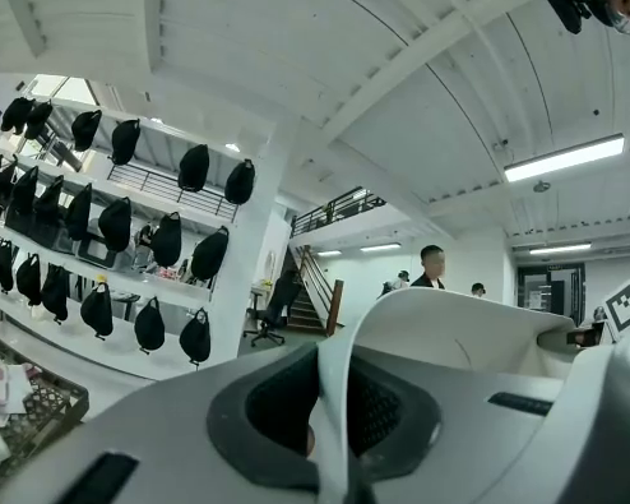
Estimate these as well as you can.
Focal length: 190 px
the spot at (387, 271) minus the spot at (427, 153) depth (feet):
9.0
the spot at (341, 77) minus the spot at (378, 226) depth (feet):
-7.8
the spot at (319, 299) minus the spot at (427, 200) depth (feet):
5.9
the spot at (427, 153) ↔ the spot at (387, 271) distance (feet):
10.5
